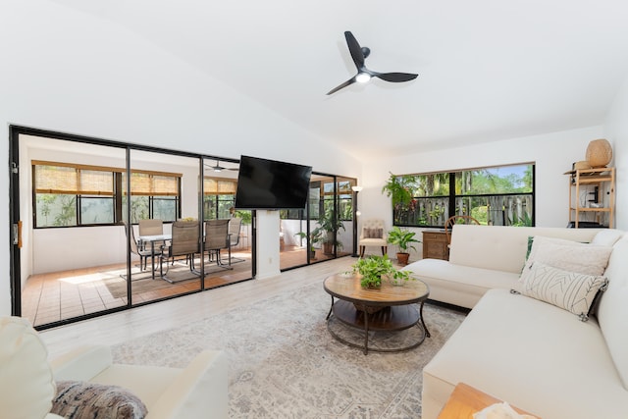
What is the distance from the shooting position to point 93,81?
2775 mm

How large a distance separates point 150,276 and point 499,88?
5.65m

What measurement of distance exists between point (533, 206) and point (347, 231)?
359 cm

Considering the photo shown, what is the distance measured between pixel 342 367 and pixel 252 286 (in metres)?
2.37

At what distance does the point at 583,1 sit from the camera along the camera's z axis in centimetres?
207

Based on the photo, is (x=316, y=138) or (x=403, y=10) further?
(x=316, y=138)

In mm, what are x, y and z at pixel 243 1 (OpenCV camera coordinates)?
(-663, -1965, 2469)

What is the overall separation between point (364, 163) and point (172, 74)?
14.9 ft

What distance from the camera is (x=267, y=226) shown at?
4.61 meters

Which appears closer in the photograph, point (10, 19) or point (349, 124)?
point (10, 19)

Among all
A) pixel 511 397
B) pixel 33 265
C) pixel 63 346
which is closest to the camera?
pixel 511 397

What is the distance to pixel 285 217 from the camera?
19.9 ft

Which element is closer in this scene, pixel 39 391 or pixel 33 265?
pixel 39 391

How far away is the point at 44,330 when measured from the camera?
2609mm

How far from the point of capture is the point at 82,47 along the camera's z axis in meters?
2.70

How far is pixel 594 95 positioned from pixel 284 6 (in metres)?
3.86

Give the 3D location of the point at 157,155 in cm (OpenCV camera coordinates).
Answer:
(-212, -73, 354)

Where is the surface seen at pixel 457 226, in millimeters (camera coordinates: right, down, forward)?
(1977, 229, 3596)

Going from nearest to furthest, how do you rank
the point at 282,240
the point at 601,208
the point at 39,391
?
the point at 39,391 → the point at 601,208 → the point at 282,240

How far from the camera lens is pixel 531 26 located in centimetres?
236

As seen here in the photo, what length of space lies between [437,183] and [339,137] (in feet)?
7.68

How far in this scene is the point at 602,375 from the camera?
3.86ft

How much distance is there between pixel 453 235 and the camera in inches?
140
